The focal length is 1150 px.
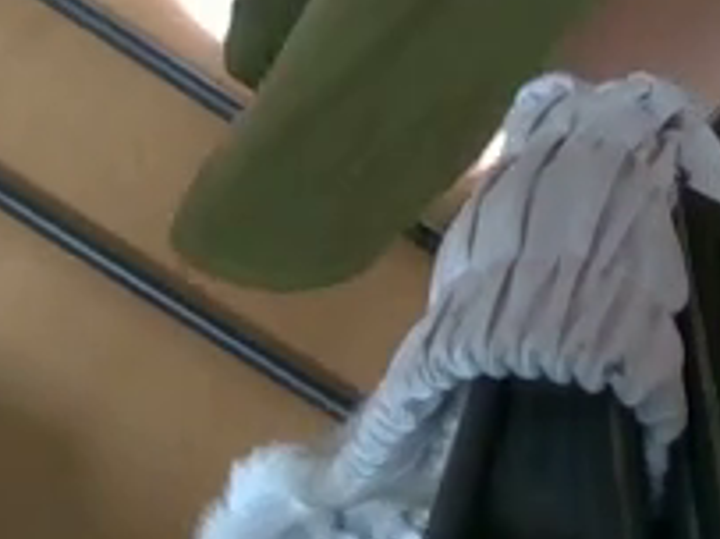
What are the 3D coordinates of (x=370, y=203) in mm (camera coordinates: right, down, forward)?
(6, -24, 431)

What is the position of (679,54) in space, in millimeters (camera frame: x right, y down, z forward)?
(237, -159, 832)

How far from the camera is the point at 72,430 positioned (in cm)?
84.3

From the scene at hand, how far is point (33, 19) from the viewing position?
3.195 ft

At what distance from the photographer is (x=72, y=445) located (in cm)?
84.0

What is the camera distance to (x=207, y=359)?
88.5cm

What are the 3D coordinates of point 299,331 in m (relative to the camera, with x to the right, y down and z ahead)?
(-0.042, 0.048, 0.907)

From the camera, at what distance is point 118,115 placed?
3.126 feet

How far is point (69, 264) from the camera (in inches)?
35.12

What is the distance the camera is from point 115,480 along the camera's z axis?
2.743 feet

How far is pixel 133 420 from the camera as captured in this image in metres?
0.856

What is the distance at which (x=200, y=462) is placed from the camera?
85.3 centimetres
